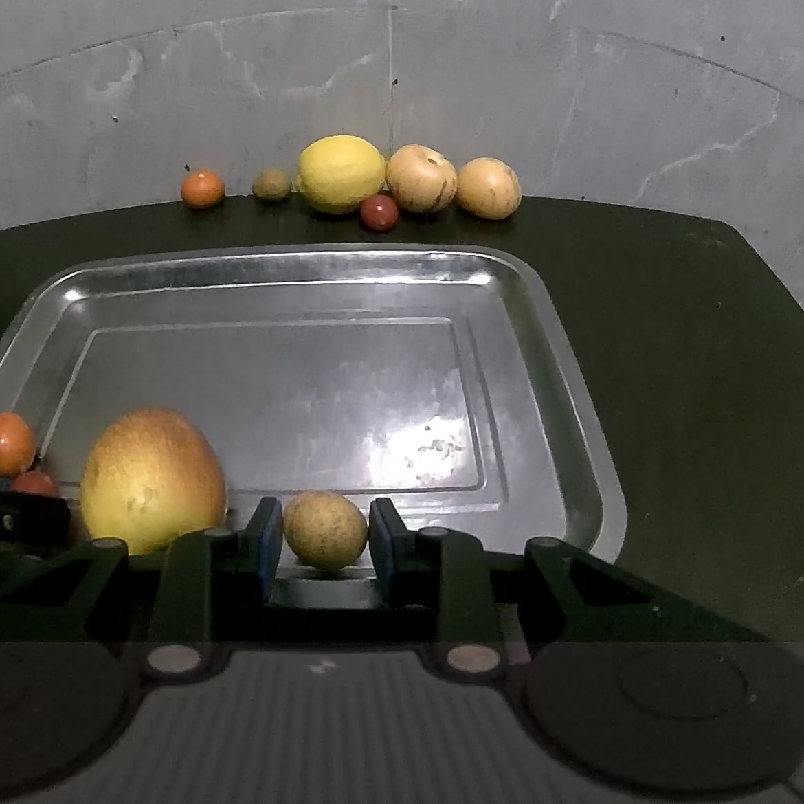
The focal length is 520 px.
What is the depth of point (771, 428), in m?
0.20
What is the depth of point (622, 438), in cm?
20.8
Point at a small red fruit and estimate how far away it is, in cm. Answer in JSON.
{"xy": [378, 213], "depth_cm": 30.9}
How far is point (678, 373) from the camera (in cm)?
23.0
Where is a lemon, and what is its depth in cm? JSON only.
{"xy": [340, 169], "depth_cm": 30.1}
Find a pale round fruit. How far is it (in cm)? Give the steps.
Position in the image: (325, 526)
Opposite edges: (325, 491), (325, 570)
Size in pixels = 570 − 491 = 79 px
Real size ≈ 2.4 cm
Distance from the camera = focal length × real size / size in pixels = 520 × 2.4 / 79 = 15.8 cm
